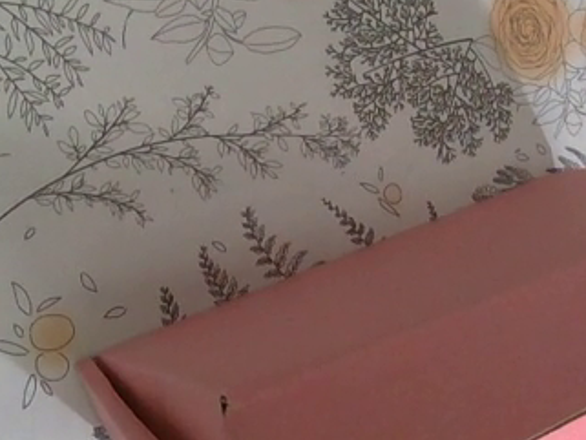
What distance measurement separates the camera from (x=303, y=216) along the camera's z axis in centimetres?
24.3

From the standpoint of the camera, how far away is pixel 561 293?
0.120m

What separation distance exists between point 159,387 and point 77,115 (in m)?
0.105

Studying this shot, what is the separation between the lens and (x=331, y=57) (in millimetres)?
249

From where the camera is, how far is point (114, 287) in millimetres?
216

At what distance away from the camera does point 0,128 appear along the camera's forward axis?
0.668ft

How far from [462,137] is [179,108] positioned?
4.31 inches

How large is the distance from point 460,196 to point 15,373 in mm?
169

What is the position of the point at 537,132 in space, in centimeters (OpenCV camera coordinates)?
(9.7, -3.4, 28.8)

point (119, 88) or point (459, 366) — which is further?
point (119, 88)

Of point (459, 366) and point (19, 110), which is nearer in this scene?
point (459, 366)

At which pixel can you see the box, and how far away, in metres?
[510, 340], 0.110 metres

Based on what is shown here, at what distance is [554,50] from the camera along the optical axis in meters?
0.292

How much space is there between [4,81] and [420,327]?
0.148m

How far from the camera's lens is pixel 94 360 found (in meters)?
0.207

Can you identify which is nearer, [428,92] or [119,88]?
[119,88]

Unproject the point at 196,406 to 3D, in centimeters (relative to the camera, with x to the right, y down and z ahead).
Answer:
(-1.6, 3.2, 11.9)

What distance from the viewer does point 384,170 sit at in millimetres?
257
